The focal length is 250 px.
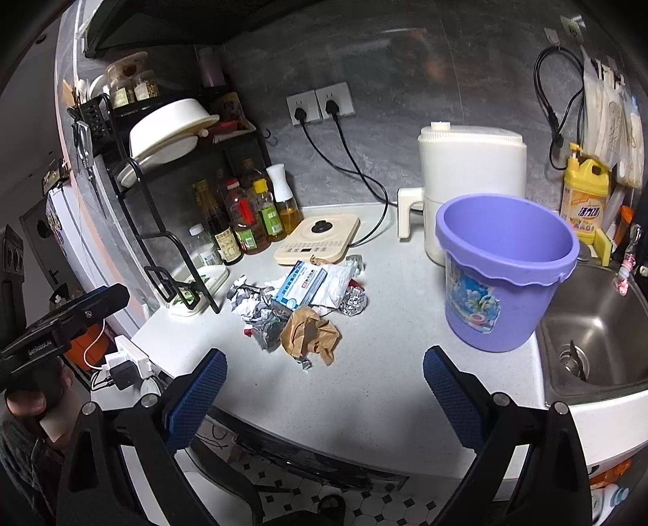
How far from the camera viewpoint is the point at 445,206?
29.6cm

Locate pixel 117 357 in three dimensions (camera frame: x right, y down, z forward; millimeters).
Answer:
(-497, 194, 422)

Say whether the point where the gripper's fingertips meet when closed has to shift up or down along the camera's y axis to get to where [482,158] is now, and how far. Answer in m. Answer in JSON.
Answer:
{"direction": "up", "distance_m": 0.215}

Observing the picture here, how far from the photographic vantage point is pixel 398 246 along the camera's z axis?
548mm

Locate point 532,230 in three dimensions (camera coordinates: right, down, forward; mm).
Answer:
(307, -70, 268)

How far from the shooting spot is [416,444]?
0.717ft

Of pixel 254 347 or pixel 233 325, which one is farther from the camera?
pixel 233 325

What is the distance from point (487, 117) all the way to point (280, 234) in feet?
2.098

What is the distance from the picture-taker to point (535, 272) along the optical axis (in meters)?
0.166

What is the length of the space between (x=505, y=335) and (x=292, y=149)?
663 millimetres

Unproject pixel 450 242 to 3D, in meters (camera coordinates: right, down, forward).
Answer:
(0.133, -0.036, 0.237)

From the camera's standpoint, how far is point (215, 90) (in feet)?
1.590

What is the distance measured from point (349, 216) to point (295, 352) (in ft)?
1.442

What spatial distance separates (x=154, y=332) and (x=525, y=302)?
2.304 ft

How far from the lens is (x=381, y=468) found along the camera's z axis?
20.8 cm

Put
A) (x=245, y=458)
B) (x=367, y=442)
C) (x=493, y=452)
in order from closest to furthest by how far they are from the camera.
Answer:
(x=493, y=452), (x=367, y=442), (x=245, y=458)

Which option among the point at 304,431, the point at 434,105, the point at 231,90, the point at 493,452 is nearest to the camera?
the point at 493,452

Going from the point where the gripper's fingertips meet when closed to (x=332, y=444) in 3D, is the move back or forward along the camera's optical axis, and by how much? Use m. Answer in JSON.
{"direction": "forward", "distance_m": 0.115}

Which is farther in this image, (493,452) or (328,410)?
(328,410)

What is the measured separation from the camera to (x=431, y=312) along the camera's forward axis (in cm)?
37.1

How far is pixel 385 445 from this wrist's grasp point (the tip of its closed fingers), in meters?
0.195

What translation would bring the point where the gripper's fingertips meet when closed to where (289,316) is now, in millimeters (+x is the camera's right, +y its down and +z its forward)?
(-56, 25, 261)

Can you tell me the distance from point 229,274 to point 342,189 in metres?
0.385

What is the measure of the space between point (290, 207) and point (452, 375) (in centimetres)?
67.4

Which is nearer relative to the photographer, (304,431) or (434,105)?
(304,431)

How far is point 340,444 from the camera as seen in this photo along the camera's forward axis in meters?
0.242

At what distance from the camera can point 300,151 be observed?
2.067 feet
